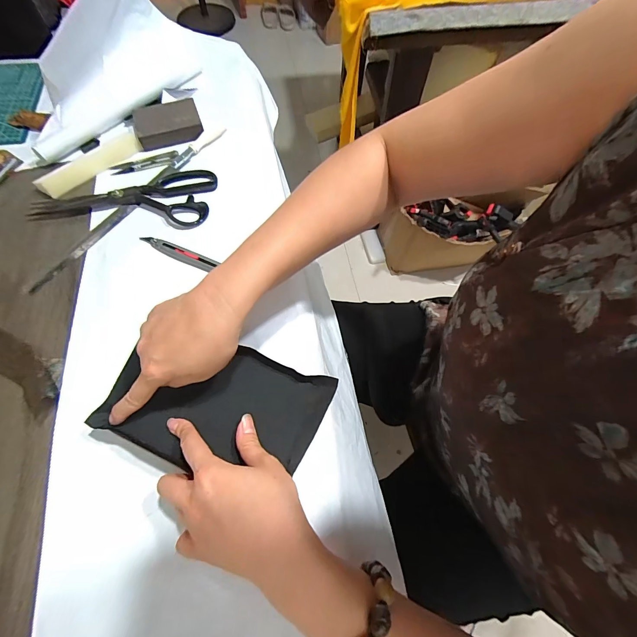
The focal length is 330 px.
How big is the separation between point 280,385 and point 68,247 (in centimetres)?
35.2

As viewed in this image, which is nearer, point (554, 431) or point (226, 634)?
point (554, 431)

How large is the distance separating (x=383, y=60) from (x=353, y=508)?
4.584ft

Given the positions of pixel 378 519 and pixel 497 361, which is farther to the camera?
pixel 378 519

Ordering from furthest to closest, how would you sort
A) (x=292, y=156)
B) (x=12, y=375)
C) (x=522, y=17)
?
1. (x=292, y=156)
2. (x=522, y=17)
3. (x=12, y=375)

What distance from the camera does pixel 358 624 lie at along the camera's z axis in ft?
0.671

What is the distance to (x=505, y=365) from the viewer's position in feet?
0.747

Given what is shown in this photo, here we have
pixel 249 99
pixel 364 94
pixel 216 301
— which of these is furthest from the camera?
pixel 364 94

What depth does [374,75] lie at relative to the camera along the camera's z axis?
4.025 ft

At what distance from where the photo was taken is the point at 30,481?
1.069ft

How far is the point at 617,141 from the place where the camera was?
0.561ft

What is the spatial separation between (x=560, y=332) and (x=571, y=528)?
0.356 ft

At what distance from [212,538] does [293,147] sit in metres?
1.758

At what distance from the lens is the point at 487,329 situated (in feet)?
0.791

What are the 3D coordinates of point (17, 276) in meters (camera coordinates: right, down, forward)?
(-0.384, -0.054, 0.423)

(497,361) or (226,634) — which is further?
(226,634)

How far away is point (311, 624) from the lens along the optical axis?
207 mm

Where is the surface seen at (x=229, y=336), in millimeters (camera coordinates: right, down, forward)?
(-75, 15, 280)

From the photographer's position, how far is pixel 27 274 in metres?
0.424

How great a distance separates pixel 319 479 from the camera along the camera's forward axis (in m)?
0.330

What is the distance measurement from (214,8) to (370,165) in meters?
2.690

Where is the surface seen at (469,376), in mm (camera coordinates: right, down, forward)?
(115, 44, 253)

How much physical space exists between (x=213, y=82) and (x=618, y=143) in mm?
649
